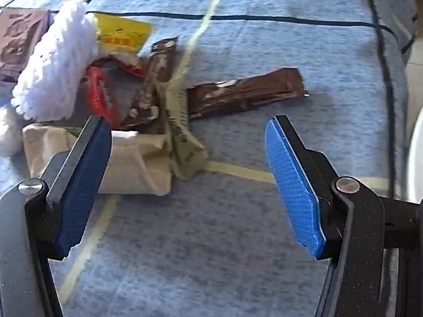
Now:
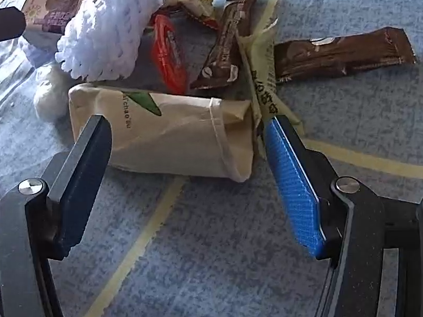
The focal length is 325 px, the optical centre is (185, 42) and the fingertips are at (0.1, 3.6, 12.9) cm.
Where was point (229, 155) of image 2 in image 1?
[146, 174]
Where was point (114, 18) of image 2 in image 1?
[57, 71]
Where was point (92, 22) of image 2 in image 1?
[40, 74]
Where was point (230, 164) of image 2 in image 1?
[151, 183]
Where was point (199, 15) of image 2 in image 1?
[127, 65]
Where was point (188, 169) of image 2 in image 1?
[118, 187]
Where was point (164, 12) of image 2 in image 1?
[97, 64]
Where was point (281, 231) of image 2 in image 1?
[195, 232]
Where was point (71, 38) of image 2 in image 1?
[23, 87]
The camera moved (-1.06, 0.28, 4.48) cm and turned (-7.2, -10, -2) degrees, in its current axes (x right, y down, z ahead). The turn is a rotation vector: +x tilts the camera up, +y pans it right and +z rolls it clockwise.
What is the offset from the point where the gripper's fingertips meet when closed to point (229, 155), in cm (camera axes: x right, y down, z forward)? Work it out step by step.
In image 1: (146, 174)
Lens distortion: too large to triangulate
Estimated depth ≈ 11.8 cm
Right of the camera ≈ 1.7 cm
Down from the camera ≈ 4.3 cm
Offset = (right, down, depth) - fingertips = (1.7, 4.3, 11.8) - (0.1, 3.6, 12.9) = (1.6, 0.7, -1.1) cm
Between the fingers? yes
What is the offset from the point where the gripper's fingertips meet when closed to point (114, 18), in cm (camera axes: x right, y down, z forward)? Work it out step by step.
In image 1: (57, 71)
Lens distortion: small
With the camera's turn undone = (57, 71) rotated by (7.2, 10, 2) degrees = (119, 26)
Parallax in y = 26 - 18 = 8 px, too small to triangulate
Estimated depth ≈ 16.3 cm
Right of the camera = (x - centre x) * depth / focal length = (114 - 185) * 16.3 / 325 = -3.6 cm
Down from the camera = (y - centre y) * depth / focal length = (18 - 42) * 16.3 / 325 = -1.2 cm
Offset = (right, down, depth) - fingertips = (-3.6, -1.2, 16.3) - (0.1, 3.6, 12.9) = (-3.7, -4.8, 3.4) cm
Between the fingers? no
